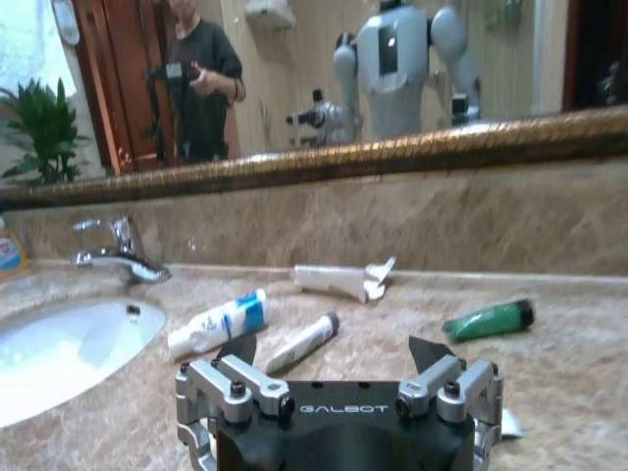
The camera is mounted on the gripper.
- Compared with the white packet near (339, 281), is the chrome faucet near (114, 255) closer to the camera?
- No.
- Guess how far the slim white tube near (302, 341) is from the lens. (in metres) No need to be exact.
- Approximately 0.40 m.
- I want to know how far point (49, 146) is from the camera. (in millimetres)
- Approximately 1180 mm.
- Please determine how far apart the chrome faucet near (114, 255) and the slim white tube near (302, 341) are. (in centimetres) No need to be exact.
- Approximately 49 cm.
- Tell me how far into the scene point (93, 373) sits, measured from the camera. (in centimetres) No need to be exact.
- Approximately 46 cm.
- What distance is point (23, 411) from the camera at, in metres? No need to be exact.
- Approximately 0.40 m.
